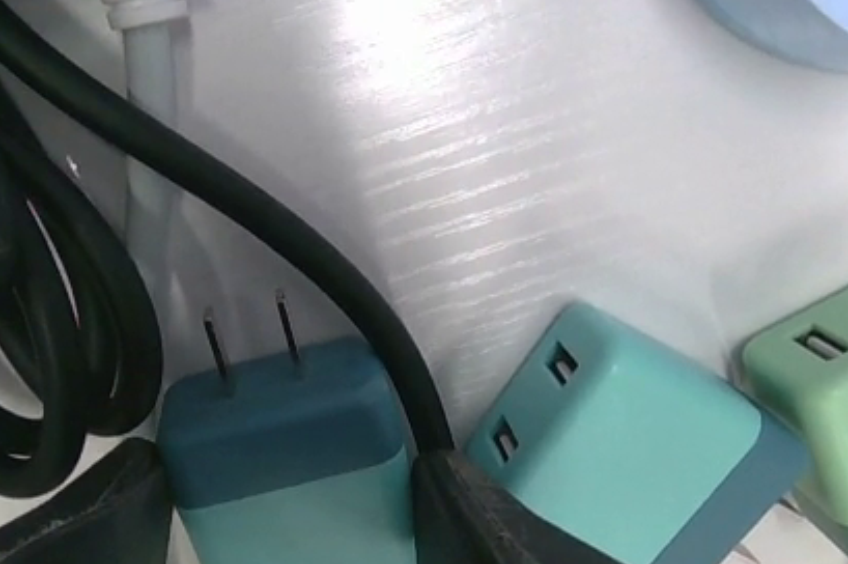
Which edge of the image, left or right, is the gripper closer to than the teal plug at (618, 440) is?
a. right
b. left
b
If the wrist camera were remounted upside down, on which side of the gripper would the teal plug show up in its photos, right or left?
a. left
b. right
a
